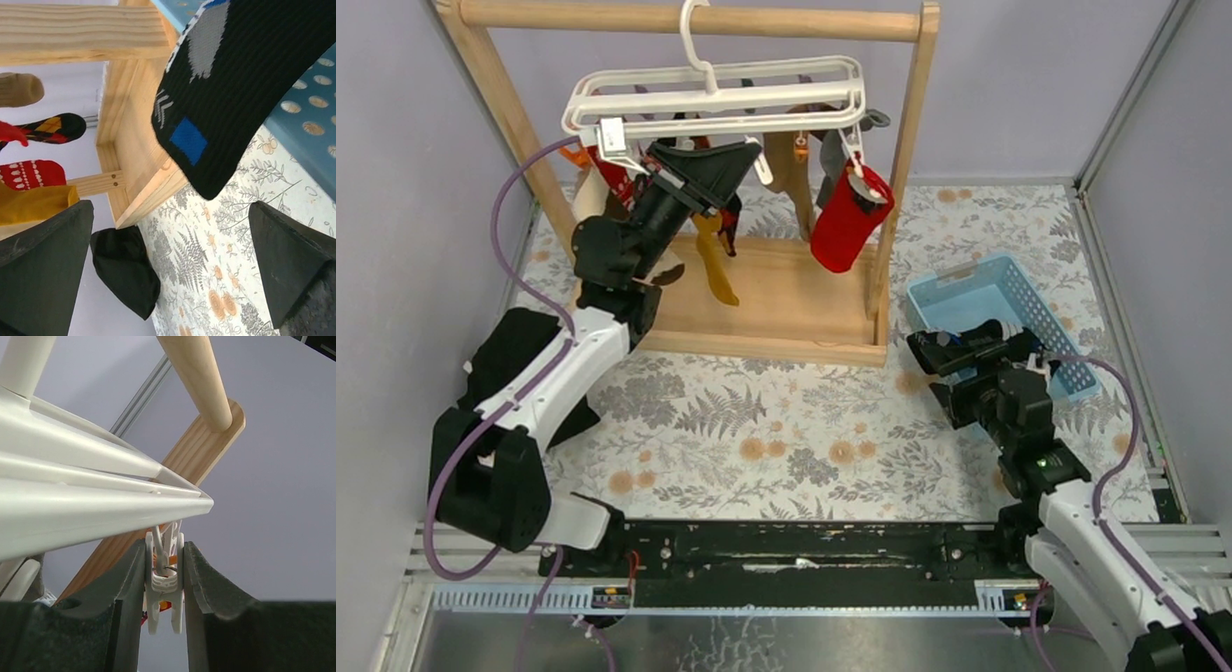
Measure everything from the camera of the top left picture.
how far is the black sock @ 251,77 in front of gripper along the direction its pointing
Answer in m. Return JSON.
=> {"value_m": 0.031}
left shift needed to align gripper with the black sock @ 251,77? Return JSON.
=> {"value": false}
